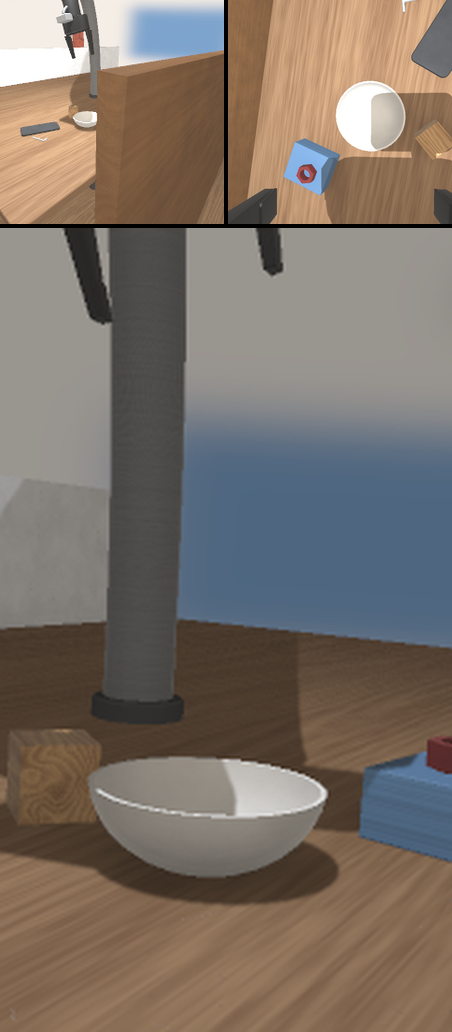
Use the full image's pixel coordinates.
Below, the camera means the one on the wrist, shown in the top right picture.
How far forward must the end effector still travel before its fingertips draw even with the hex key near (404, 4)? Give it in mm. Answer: 282 millimetres.
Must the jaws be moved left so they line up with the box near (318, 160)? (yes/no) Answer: Yes.
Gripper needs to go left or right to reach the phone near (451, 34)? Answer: Right.
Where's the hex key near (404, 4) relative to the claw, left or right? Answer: Right.
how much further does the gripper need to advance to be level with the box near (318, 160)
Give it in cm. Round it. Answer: 30 centimetres.
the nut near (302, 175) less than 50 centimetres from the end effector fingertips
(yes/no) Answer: Yes.
